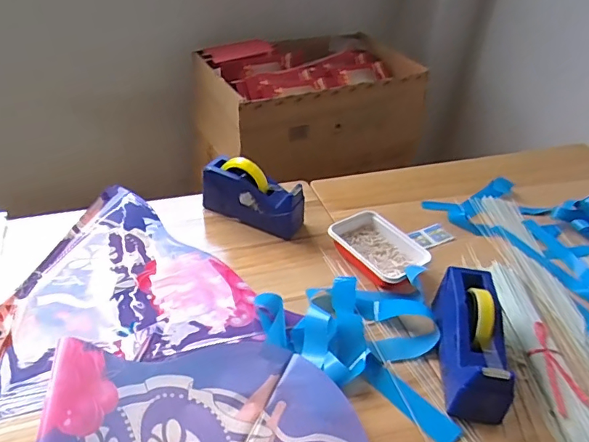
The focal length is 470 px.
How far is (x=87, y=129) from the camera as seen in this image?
1.599 m

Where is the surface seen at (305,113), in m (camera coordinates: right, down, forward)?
(0.028, -0.290, 1.292)

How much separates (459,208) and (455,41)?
0.921 metres

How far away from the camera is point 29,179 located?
1560 mm

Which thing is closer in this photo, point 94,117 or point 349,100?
point 349,100

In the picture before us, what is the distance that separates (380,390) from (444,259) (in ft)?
1.100

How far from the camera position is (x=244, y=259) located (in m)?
0.875

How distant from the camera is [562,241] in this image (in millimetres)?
985

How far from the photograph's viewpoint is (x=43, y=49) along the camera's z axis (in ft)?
4.792

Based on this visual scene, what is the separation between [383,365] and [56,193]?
136.6 cm

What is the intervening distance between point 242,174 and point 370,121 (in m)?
0.591

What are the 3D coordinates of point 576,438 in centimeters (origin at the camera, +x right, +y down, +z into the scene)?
(36.1, 27.9, 63.9)

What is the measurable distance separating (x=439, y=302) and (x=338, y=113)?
733 mm

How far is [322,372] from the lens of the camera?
2.199 feet

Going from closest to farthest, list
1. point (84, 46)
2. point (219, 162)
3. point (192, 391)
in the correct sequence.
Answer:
point (192, 391)
point (219, 162)
point (84, 46)

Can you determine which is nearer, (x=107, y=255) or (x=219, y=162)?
(x=107, y=255)

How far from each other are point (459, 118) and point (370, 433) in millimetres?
1511

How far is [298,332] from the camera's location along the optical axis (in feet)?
2.355

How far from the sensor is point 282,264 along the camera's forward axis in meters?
0.855

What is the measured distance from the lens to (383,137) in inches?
55.54

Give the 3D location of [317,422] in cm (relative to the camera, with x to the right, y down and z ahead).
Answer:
(2.9, 26.2, 62.1)

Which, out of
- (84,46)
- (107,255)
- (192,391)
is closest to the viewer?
(192,391)

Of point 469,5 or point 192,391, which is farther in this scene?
point 469,5
